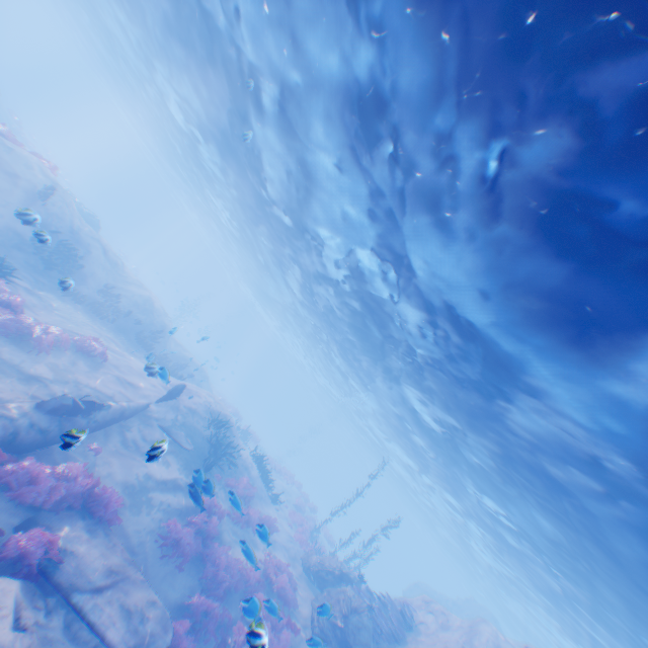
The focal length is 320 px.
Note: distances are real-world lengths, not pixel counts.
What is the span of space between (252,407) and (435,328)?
64.6 metres

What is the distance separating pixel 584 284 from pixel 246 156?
720 inches

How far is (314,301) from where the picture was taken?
2612 cm

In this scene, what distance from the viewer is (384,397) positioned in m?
26.2

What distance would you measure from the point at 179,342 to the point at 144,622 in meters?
20.7

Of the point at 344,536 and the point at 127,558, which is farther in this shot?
the point at 344,536

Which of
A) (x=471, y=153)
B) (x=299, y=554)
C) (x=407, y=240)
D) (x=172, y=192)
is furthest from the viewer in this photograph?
(x=172, y=192)

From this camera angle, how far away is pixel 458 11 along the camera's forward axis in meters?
5.93

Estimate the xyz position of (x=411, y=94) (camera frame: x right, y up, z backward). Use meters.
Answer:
(2.09, 5.47, -7.73)

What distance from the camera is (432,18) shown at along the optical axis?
635 centimetres

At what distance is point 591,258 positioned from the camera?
6.59 m

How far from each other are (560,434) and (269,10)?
1644cm

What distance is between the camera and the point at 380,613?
1409cm

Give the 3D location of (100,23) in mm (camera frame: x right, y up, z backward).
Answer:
(-20187, 27145, -29297)

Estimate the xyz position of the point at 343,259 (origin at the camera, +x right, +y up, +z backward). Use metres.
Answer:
(1.01, 3.30, -16.61)

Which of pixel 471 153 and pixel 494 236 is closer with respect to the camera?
pixel 471 153

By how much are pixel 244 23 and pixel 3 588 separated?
16750 millimetres

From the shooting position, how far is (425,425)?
21828 mm

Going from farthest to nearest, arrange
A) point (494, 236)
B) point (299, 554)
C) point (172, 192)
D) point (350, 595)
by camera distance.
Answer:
point (172, 192), point (299, 554), point (350, 595), point (494, 236)

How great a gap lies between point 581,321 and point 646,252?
88.3 inches

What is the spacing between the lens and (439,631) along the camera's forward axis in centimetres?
1577

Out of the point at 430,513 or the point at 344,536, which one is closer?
the point at 430,513

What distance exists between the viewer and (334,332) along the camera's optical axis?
26.8 meters
